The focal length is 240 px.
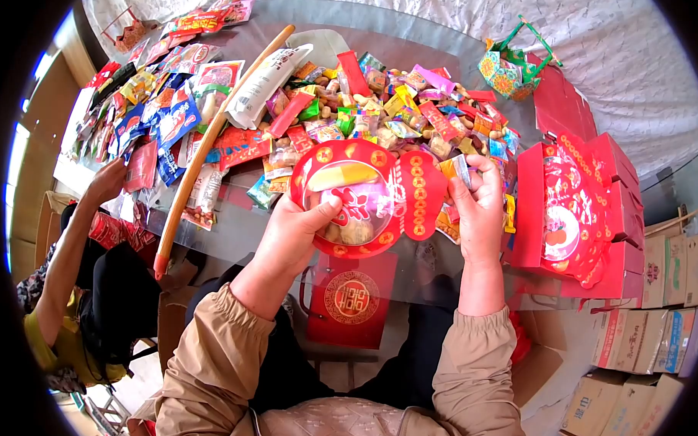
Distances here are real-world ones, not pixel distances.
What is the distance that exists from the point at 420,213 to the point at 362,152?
102mm

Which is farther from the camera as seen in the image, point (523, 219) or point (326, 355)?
point (326, 355)

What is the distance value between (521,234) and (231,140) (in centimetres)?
59.1

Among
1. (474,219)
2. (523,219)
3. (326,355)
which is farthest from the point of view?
(326,355)

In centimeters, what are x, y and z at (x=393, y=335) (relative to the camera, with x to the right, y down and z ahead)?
(16.8, 46.0, 82.6)

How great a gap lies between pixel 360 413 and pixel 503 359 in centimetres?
23.0

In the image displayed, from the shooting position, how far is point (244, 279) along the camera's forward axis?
25.5 centimetres

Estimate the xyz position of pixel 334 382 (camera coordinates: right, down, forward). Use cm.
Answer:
(-6.4, 60.6, 71.9)

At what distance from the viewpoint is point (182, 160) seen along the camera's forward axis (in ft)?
1.204

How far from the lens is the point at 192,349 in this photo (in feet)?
0.712

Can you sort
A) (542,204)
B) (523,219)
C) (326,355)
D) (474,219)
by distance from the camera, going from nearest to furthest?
(474,219) < (542,204) < (523,219) < (326,355)

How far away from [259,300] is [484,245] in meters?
0.281

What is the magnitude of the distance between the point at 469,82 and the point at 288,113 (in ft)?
2.436

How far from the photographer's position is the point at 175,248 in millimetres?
889

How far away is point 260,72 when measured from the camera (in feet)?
1.169

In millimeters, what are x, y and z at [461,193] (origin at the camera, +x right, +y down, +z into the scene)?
(135, -30, 262)

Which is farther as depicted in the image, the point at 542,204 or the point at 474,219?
the point at 542,204

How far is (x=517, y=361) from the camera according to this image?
598mm

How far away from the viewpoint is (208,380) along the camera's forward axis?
0.659 ft

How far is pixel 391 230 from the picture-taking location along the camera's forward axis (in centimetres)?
29.8

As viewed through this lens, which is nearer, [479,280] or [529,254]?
[479,280]

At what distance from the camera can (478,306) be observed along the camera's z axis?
0.270 metres

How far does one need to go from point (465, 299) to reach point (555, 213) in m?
0.287
